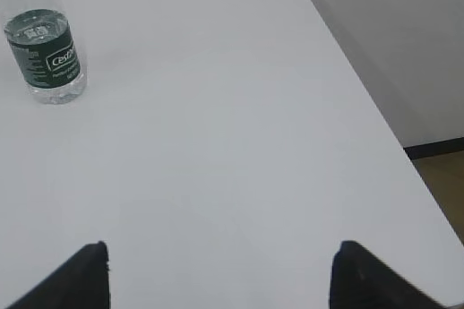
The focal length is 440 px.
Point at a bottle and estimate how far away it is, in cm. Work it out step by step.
Position in the image: (26, 1)
Opposite edges: (8, 42), (66, 19)
Size in pixels = sqrt((66 - 8)^2 + (42 - 19)^2) = 62 px
Physical size: about 5.7 cm
Depth = focal length * physical size / size in pixels = 440 * 5.7 / 62 = 40.5 cm
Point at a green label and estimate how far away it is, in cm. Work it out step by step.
Position in the image: (48, 64)
Opposite edges: (20, 66), (75, 52)
Size in pixels = sqrt((75 - 20)^2 + (66 - 52)^2) = 57 px
Physical size: about 5.4 cm
Depth = focal length * physical size / size in pixels = 440 * 5.4 / 57 = 41.7 cm
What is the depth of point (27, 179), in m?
0.405
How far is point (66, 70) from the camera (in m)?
0.441
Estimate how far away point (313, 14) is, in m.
0.575
